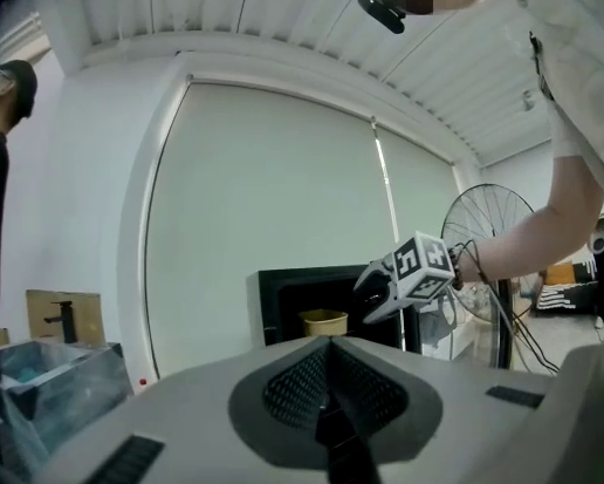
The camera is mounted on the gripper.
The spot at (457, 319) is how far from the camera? 1.20 m.
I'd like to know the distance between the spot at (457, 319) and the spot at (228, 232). About 2.04 m, straight-line.
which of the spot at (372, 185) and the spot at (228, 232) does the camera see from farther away The spot at (372, 185) sits farther back.
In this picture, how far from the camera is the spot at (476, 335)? Maybe 1.28 m.
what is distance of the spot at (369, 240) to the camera That's 1.31 m.
